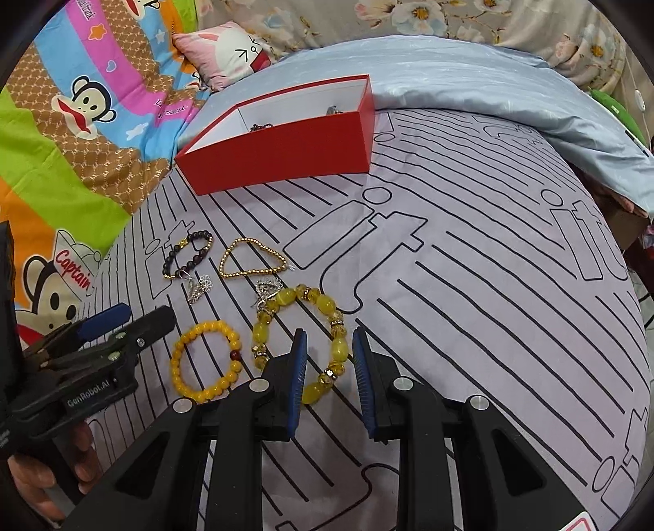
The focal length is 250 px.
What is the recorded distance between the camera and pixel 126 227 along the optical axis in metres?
0.315

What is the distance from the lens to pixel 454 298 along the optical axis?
14.2 cm

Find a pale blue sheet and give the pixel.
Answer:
[491,82]

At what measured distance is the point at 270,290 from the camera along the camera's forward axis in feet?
0.586

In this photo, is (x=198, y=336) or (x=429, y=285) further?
(x=198, y=336)

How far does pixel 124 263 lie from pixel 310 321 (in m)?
0.286

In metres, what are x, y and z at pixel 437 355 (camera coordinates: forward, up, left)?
(0.127, -0.045, -0.061)

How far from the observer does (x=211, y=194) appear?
28.4 centimetres

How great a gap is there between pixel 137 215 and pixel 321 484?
0.442 metres

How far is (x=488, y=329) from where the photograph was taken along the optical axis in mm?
125

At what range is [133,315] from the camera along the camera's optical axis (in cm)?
20.3

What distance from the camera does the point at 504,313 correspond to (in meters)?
0.126

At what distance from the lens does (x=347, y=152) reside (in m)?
0.216

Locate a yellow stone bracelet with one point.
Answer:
(340,350)

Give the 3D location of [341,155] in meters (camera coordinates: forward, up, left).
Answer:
(0.219, 0.112, -0.012)

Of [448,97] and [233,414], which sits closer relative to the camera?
[233,414]

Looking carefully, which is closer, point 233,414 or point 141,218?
point 233,414

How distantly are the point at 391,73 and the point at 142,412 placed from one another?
1.980ft

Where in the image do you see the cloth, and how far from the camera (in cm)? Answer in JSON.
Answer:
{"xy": [491, 306], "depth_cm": 13.1}

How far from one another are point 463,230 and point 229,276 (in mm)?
185
